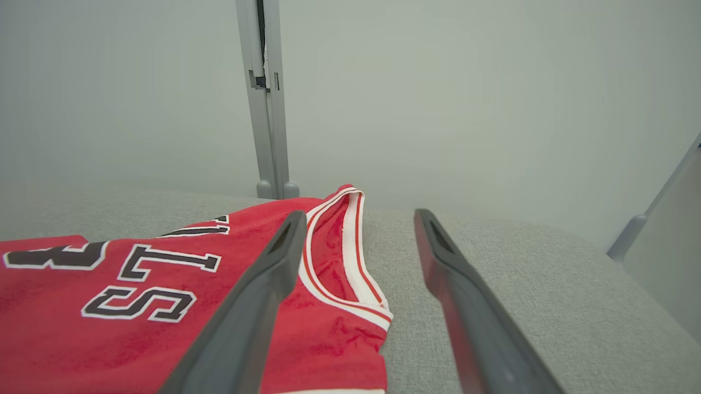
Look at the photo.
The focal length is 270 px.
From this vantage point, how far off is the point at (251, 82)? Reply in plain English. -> It's about 57.8 cm away.
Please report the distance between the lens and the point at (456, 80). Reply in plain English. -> Close to 55.1 cm.
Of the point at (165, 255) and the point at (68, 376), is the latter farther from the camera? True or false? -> False
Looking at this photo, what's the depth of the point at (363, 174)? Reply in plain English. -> The camera is 67.1 cm from the point at (363, 174).
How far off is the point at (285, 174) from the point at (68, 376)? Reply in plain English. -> ~56.7 cm
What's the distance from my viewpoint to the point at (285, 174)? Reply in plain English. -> Looks like 68.8 cm.
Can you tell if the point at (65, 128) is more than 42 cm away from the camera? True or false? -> True
